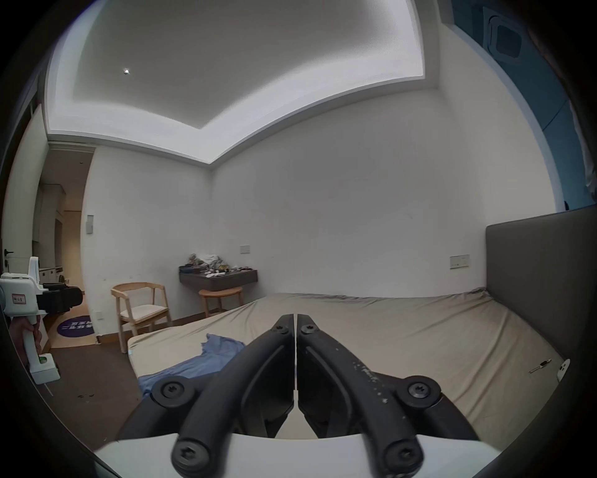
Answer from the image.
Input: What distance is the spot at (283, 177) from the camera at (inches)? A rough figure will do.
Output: 71 inches
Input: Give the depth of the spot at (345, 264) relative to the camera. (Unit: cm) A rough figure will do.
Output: 146 centimeters
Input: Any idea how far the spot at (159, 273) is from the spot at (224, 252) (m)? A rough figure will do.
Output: 0.96 meters
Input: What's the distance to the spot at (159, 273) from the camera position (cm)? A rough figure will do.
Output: 176 centimeters
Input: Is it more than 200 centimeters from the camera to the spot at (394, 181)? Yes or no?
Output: No
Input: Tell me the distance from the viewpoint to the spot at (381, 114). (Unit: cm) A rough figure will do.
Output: 125 centimeters
